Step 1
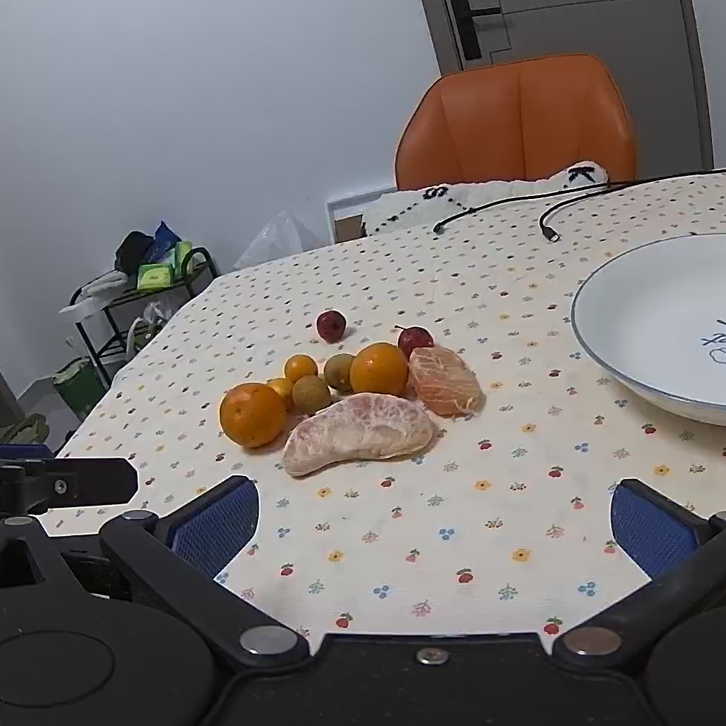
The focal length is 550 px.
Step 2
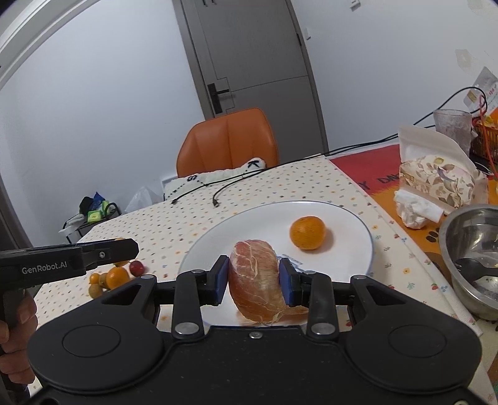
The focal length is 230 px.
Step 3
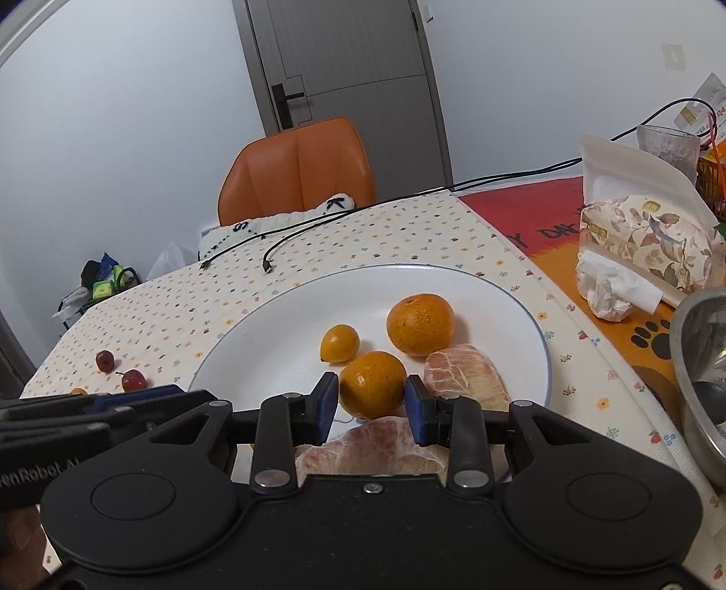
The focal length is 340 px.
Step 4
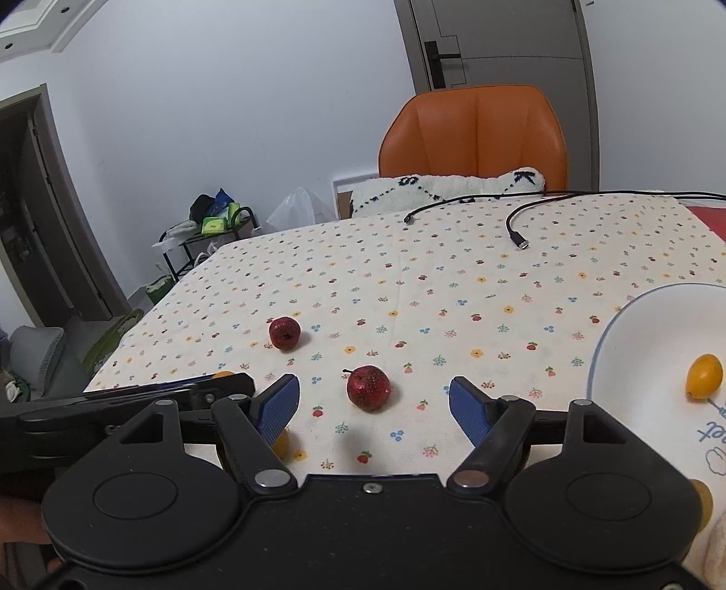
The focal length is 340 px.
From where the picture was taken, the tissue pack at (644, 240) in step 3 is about 20.2 centimetres away.
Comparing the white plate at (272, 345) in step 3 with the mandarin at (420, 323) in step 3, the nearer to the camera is the mandarin.
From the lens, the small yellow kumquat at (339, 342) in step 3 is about 21.8 centimetres away.
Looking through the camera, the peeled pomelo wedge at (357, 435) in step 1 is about 31.4 centimetres away.
